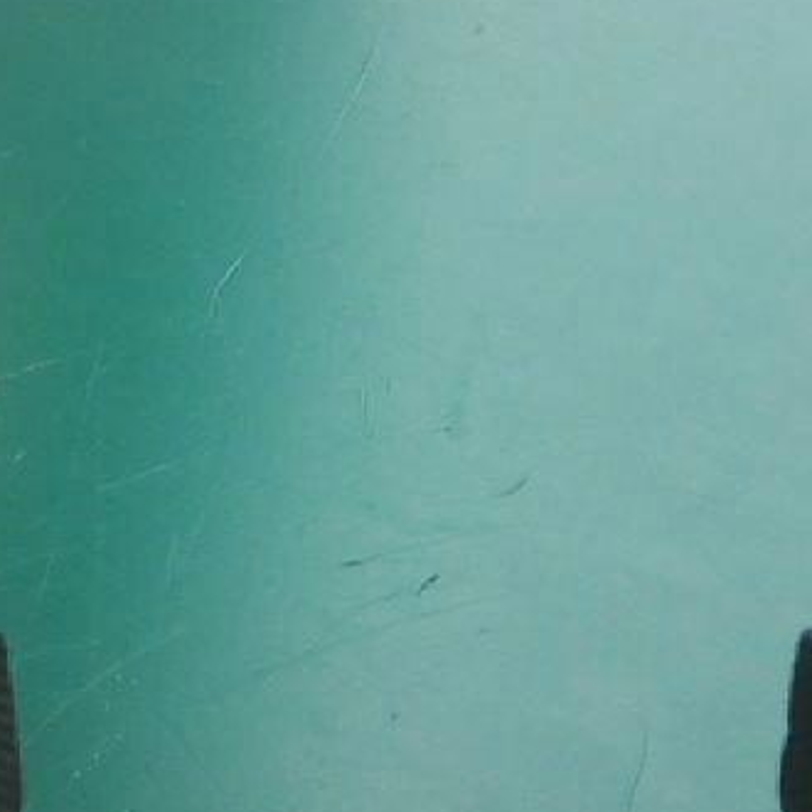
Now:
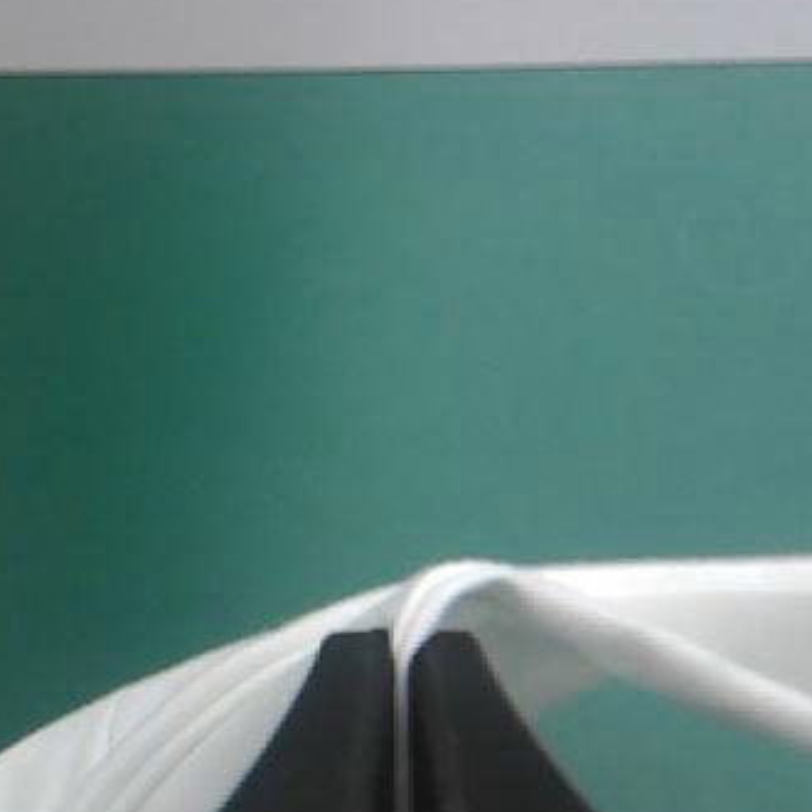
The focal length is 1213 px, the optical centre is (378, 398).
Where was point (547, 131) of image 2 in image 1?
out of view
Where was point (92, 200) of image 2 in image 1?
out of view
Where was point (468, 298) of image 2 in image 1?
out of view
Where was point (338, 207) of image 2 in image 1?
out of view
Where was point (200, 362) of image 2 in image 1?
out of view
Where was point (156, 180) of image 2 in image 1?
out of view
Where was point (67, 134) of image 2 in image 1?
out of view
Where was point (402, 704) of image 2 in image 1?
on the gripper
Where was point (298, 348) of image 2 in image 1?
out of view
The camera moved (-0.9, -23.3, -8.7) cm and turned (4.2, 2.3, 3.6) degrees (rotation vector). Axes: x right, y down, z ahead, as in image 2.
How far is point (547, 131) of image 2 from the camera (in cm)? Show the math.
Match in image 1: out of view, so can't triangulate
Estimated depth: about 65.2 cm
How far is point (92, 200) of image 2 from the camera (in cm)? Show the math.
Match in image 1: out of view, so can't triangulate
Estimated depth: about 64.0 cm
